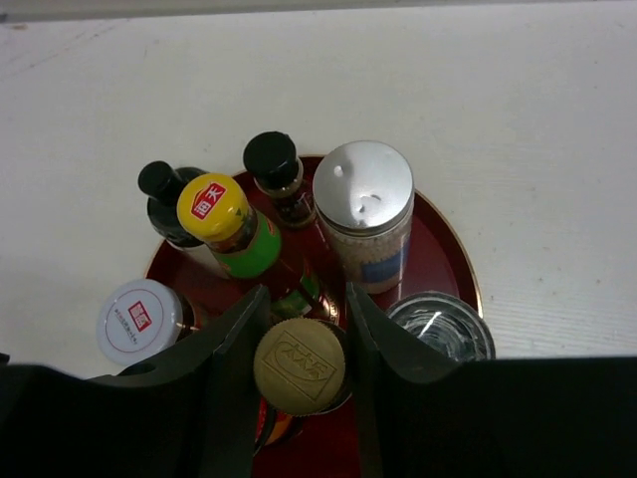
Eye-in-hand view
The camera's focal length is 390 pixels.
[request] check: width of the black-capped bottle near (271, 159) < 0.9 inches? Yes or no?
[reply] No
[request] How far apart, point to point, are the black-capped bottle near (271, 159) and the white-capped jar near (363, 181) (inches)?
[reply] 3.8 inches
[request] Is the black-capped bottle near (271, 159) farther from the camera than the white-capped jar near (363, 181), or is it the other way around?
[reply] The black-capped bottle
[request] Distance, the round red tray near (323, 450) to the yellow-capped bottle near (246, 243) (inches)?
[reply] 7.9 inches
